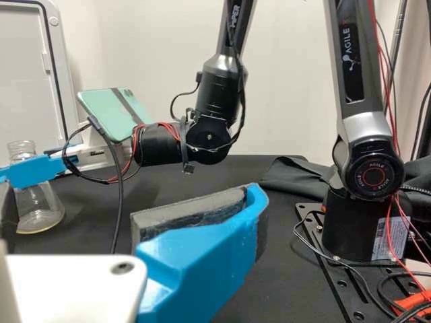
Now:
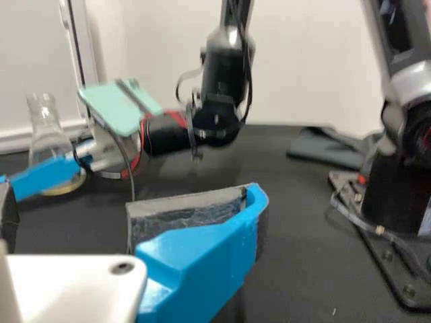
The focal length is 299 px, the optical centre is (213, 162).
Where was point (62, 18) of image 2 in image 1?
[44, 65]
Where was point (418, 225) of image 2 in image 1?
[370, 253]
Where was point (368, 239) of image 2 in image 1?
[326, 267]
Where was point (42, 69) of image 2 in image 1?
[24, 110]
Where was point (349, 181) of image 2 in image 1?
[313, 211]
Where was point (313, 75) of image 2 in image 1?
[282, 110]
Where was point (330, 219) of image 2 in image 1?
[294, 248]
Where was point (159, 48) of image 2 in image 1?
[139, 87]
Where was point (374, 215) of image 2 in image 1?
[332, 244]
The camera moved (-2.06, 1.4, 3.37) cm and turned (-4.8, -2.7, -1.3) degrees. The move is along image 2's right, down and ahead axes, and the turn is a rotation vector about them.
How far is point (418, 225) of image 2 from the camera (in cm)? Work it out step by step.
In image 1: (370, 253)
Lens distortion: too large to triangulate
Estimated depth ~ 34.3 cm
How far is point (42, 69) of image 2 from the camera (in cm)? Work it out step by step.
In image 1: (24, 110)
Lens distortion: small
Without the rotation = (24, 110) rotated by (4.8, 2.7, 1.3) degrees = (41, 81)
Disparity in y = 81 - 69 = 12 px
Pixels from centre = 81 - 162 = -81 px
Depth = (focal length * move down - pixels from centre * move ahead) / disparity = (299 * 1.4 - (-81) * 3.37) / 12 = (418.6 - (-272.97)) / 12 = 691.57 / 12 = 57.6 cm
